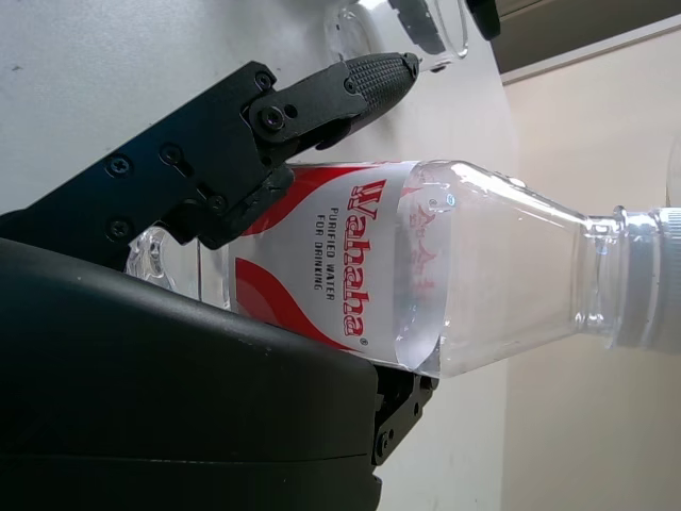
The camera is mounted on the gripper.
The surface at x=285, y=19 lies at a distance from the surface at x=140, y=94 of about 5.0 inches.
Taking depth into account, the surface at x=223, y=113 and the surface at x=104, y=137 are 4.5 inches apart.
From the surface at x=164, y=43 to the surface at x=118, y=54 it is 1.0 inches.
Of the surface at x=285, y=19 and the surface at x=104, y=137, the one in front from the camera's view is the surface at x=104, y=137.
